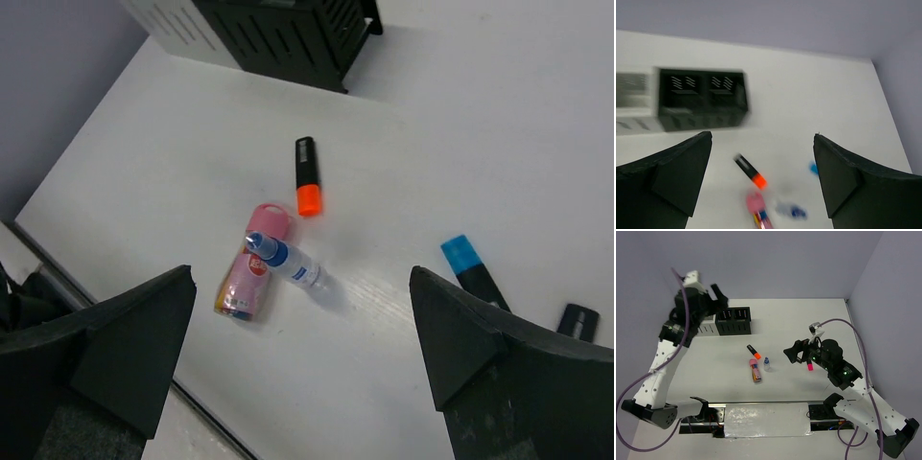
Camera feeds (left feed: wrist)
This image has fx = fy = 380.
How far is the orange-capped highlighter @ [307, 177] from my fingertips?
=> 301 mm
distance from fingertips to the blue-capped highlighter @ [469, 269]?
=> 239 mm
